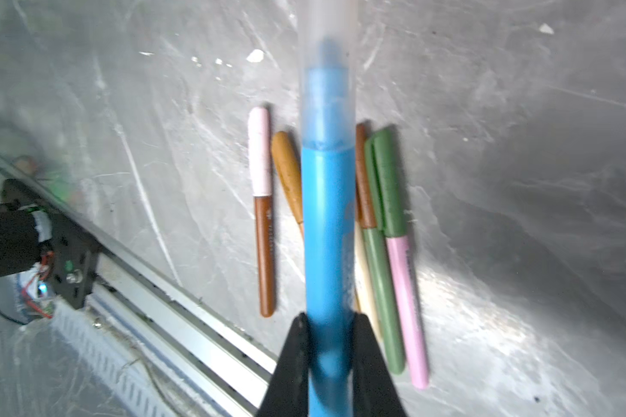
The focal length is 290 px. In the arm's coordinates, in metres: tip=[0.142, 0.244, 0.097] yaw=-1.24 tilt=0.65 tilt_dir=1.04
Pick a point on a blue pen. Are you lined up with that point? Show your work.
Blue pen: at (327, 207)
Going straight down, the gripper lands at: (386, 260)
Error right in the image ≈ 0.010 m (measured in the arm's xy plane; from this camera angle, the point appears left of the landing spot)
Error up in the image ≈ 0.040 m
Image right, in the arm's axes = (cos(yaw), sin(yaw)) = (cos(-1.24), sin(-1.24)) = (0.325, -0.946)
Image up, in the arm's axes = (-sin(yaw), cos(yaw)) = (0.946, 0.325)
Move = error right × image right + error up × image up = 0.010 × (0.325, -0.946) + 0.040 × (0.946, 0.325) = (0.041, 0.004) m
New position = tip + move = (0.142, 0.244) + (0.041, 0.004) = (0.183, 0.248) m
Length of the move = √(0.041² + 0.004²) = 0.041 m
Lined up (within 0.02 m)? 0.041 ≥ 0.02, so no
